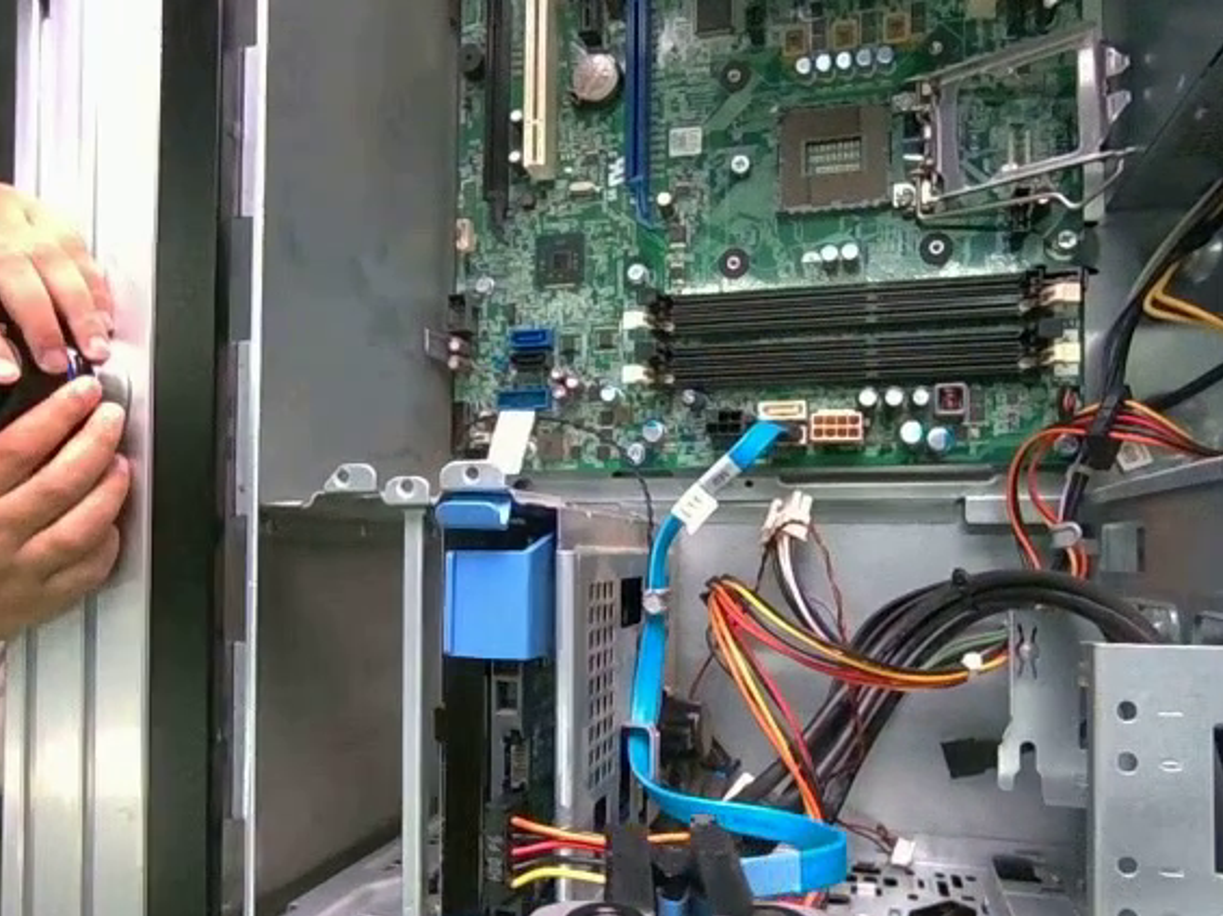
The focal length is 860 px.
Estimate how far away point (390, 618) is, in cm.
32.9
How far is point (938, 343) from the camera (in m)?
0.313
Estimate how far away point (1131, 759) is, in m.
0.168
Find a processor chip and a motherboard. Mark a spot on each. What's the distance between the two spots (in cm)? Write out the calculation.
Processor chip: at (834, 150), depth: about 32.8 cm
Motherboard: at (724, 228), depth: about 34.0 cm
Offset across the image: about 4.9 cm
Depth offset = 34.0 - 32.8 = 1.2 cm
Straight-line distance = sqrt(offset across the image^2 + depth offset^2) = sqrt(4.9^2 + 1.2^2) = 5.0 cm
